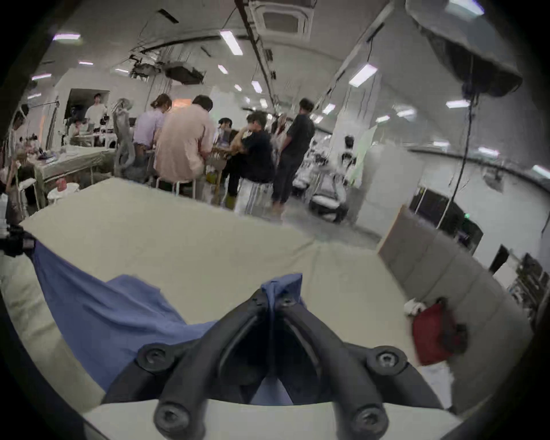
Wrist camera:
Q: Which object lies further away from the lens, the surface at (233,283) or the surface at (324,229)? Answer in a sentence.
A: The surface at (324,229) is farther.
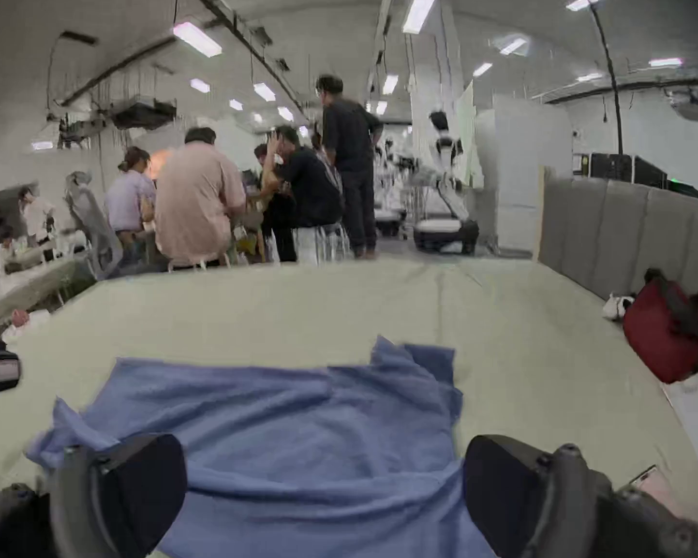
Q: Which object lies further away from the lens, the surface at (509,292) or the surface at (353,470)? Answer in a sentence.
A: The surface at (509,292) is farther.
